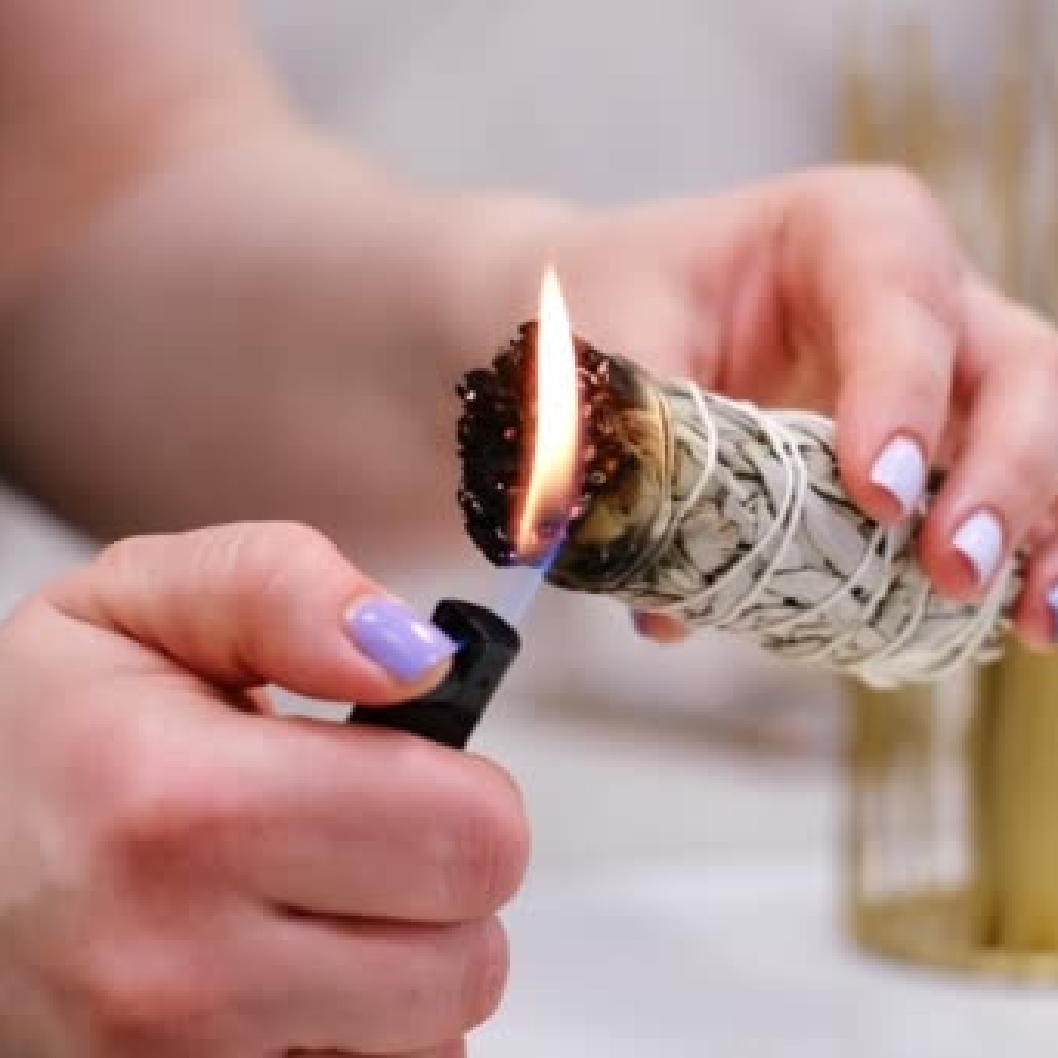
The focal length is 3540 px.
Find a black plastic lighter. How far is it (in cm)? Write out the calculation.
Position in the image: (459, 682)
Edges: (409, 731), (502, 620)
Span in pixels = √((502 - 409)² + (731 - 620)²) = 145 px
Real span ≈ 2.1 cm
Distance from the camera = focal length · real span / span in pixels = 3540 · 2.1 / 145 = 51.3 cm
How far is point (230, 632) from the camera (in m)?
0.52
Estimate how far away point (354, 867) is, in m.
0.52
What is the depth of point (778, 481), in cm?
57.9
